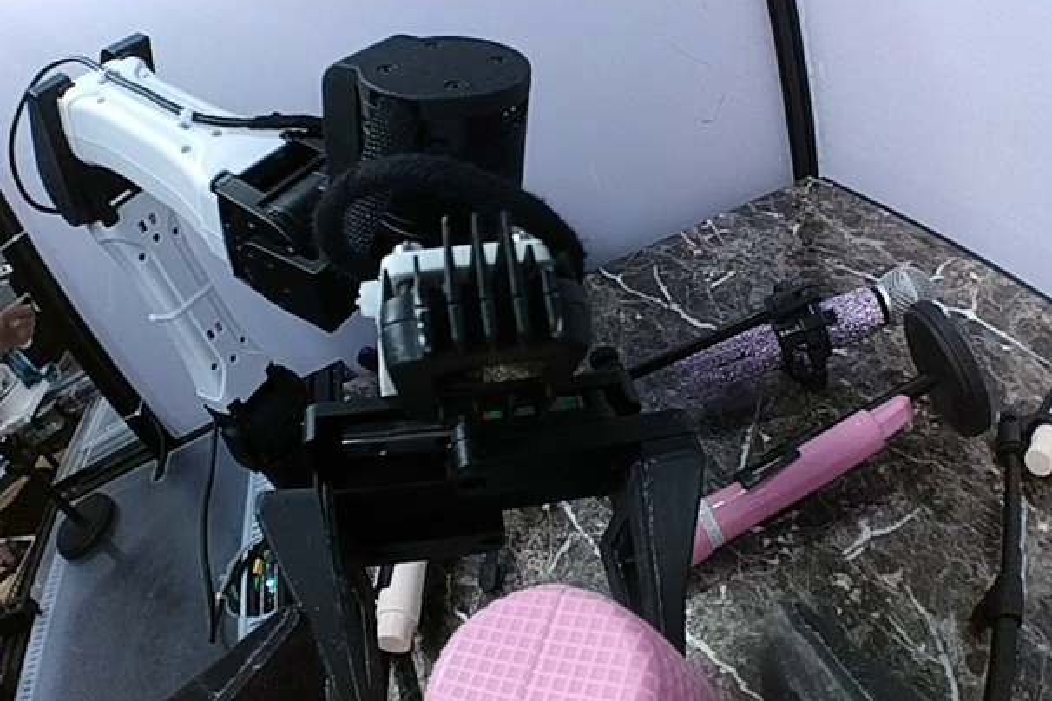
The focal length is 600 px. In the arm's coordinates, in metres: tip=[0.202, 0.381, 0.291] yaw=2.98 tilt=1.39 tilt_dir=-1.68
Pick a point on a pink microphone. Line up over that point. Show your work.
Pink microphone: at (552, 672)
Spot straight below the gripper: (541, 645)
Offset right in the picture ≈ 0.006 m
Offset up in the picture ≈ -0.013 m
Picture right, in the arm's axes = (cos(yaw), sin(yaw)) = (cos(2.98), sin(2.98)) = (-0.987, 0.161)
Picture up, in the arm's axes = (-sin(yaw), cos(yaw)) = (-0.161, -0.987)
Move = offset right × picture right + offset up × picture up = 0.006 × (-0.987, 0.161) + (-0.013) × (-0.161, -0.987) = (-0.004, 0.014) m
Goal = tip + move = (0.202, 0.381) + (-0.004, 0.014) = (0.198, 0.395) m
Length of the move = √((-0.004)² + 0.014²) = 0.015 m
Lined up before the move (within 0.02 m)? 0.015 < 0.02, so yes
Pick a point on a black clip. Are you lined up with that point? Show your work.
Black clip: at (801, 323)
Spot straight below the gripper: (541, 645)
Offset right in the picture ≈ 0.143 m
Offset up in the picture ≈ 0.282 m
Picture right, in the arm's axes = (cos(yaw), sin(yaw)) = (cos(2.98), sin(2.98)) = (-0.987, 0.161)
Picture up, in the arm's axes = (-sin(yaw), cos(yaw)) = (-0.161, -0.987)
Move = offset right × picture right + offset up × picture up = 0.143 × (-0.987, 0.161) + 0.282 × (-0.161, -0.987) = (-0.187, -0.255) m
Goal = tip + move = (0.202, 0.381) + (-0.187, -0.255) = (0.015, 0.126) m
Length of the move = √((-0.187)² + (-0.255)²) = 0.316 m
Lined up (within 0.02 m)? 0.316 ≥ 0.02, so no
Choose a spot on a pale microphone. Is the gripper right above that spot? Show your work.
Pale microphone: at (1047, 458)
Spot straight below the gripper: (541, 645)
Offset right in the picture ≈ 0.303 m
Offset up in the picture ≈ 0.157 m
Picture right, in the arm's axes = (cos(yaw), sin(yaw)) = (cos(2.98), sin(2.98)) = (-0.987, 0.161)
Picture up, in the arm's axes = (-sin(yaw), cos(yaw)) = (-0.161, -0.987)
Move = offset right × picture right + offset up × picture up = 0.303 × (-0.987, 0.161) + 0.157 × (-0.161, -0.987) = (-0.324, -0.106) m
Goal = tip + move = (0.202, 0.381) + (-0.324, -0.106) = (-0.122, 0.275) m
Length of the move = √((-0.324)² + (-0.106)²) = 0.341 m
Lined up (within 0.02 m)? 0.341 ≥ 0.02, so no
